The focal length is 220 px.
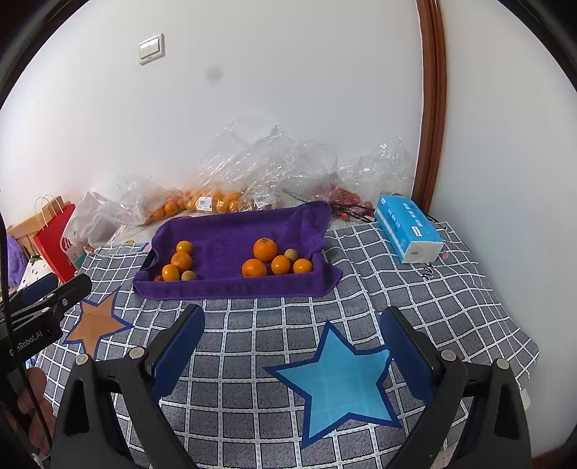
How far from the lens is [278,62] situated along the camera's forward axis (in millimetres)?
422

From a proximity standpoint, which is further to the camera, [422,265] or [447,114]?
[447,114]

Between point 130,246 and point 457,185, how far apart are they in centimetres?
87.6

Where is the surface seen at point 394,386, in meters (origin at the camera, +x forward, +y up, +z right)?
(0.211, -0.172, 0.124)

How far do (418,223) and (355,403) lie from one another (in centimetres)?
32.8

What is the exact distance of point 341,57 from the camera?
414 mm

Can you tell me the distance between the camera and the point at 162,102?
1.485 feet

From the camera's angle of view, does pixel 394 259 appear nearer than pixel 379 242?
Yes

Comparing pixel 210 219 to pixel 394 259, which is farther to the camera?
pixel 210 219

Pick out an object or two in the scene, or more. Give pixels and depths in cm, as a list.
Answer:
- small pale fruit (290, 254): 38.5 cm
- blue tissue pack (408, 227): 36.4 cm
- purple towel (234, 231): 48.1 cm

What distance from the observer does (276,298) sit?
13.44 inches

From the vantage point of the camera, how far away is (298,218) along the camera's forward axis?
1.528ft

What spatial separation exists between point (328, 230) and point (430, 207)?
0.408m

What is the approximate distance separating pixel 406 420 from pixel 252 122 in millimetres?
682

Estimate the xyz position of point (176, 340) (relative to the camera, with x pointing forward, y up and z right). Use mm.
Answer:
(75, -38, -47)

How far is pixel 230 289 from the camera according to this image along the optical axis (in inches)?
13.02

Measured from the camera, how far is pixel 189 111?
48.2 cm

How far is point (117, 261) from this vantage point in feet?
1.374
